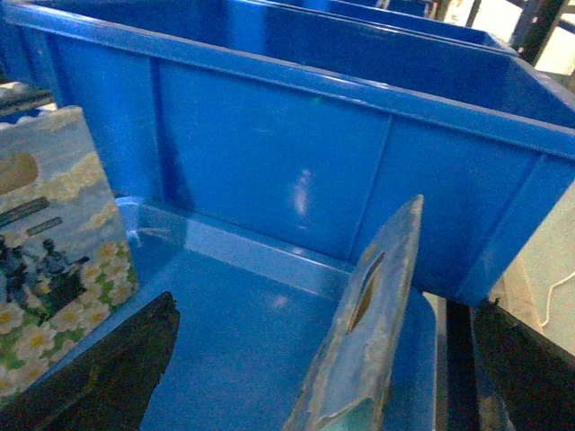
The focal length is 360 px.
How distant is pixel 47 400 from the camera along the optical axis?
0.06 meters

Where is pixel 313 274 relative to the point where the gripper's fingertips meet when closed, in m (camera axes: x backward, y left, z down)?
(-0.209, -0.006, 0.021)

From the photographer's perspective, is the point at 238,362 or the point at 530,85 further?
the point at 530,85

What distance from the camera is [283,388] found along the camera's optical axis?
25.2cm

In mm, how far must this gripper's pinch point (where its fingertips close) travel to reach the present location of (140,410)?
52

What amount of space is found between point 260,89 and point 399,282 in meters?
0.17

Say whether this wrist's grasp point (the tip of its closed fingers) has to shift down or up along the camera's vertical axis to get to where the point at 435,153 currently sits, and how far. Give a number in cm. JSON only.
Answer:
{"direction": "up", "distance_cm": 6.8}

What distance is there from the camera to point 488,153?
0.744 ft

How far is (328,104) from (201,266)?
0.18m

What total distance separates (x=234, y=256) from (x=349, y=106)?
0.558ft

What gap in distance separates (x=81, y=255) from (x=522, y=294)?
0.38 metres

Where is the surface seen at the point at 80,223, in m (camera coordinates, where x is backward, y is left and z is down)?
(-0.227, 0.136, 0.000)

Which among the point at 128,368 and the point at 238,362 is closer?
the point at 128,368

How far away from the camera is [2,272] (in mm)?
193

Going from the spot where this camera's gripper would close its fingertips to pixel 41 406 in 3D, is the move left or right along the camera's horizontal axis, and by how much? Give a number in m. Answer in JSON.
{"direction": "left", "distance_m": 0.052}

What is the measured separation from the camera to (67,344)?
243 mm

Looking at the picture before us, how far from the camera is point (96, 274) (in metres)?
0.25

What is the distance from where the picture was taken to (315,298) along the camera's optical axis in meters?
0.32

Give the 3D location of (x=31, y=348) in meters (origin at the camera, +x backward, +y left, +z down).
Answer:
(-0.219, 0.161, 0.077)

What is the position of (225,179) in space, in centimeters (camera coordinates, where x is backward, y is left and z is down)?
(-30.2, 5.8, -3.7)

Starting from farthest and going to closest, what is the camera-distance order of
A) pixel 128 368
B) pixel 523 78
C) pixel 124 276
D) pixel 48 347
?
pixel 523 78 → pixel 124 276 → pixel 48 347 → pixel 128 368

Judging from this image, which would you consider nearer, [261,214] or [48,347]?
[48,347]

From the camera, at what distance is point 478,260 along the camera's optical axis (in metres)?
0.28

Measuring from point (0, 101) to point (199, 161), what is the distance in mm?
564

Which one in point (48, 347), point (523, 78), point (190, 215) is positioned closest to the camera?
point (48, 347)

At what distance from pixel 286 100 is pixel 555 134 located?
16.6 centimetres

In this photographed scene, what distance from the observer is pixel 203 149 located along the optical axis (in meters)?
0.29
